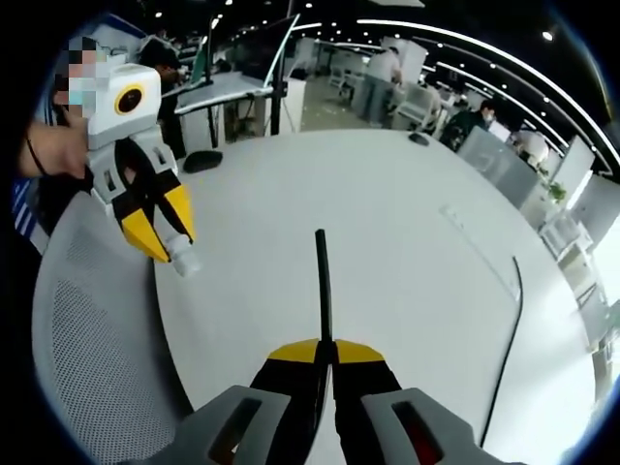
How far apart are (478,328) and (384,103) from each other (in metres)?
3.574

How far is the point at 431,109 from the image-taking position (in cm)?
206.4

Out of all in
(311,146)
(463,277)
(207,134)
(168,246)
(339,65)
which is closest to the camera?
(168,246)

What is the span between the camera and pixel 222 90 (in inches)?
16.59

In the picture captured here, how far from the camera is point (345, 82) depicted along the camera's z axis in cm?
343.4

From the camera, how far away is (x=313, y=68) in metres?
3.742

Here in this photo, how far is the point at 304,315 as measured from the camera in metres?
0.239

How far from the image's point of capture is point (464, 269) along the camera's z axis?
1.065ft

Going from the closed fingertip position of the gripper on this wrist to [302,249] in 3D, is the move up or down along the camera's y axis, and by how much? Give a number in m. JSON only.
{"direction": "up", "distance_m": 0.049}

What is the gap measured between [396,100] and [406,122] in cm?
56.0

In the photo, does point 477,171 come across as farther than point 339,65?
No

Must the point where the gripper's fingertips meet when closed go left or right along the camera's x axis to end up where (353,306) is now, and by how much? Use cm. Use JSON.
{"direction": "right", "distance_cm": 4.0}

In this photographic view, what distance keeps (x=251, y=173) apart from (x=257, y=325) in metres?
0.316

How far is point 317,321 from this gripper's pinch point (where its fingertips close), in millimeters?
117

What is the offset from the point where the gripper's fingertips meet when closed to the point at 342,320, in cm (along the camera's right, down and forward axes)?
(2.5, 3.7, 11.6)

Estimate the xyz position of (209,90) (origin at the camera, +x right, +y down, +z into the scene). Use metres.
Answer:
(-0.340, -0.469, 0.442)

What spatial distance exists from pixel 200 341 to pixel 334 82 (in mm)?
5048

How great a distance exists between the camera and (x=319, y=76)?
389.0cm

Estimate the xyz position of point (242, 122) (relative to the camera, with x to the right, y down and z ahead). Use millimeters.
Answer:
(-999, -1552, 2234)

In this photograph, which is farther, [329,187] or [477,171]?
[477,171]

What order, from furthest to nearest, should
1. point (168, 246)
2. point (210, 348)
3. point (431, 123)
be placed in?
point (431, 123) → point (210, 348) → point (168, 246)

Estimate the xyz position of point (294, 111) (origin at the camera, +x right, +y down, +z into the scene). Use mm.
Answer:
(-227, -1223, 1662)

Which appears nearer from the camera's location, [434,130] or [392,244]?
[392,244]

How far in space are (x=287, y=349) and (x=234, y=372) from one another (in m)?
0.155

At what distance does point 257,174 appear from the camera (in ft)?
1.342

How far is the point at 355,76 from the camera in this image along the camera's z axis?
10.628ft

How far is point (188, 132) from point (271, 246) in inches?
69.25
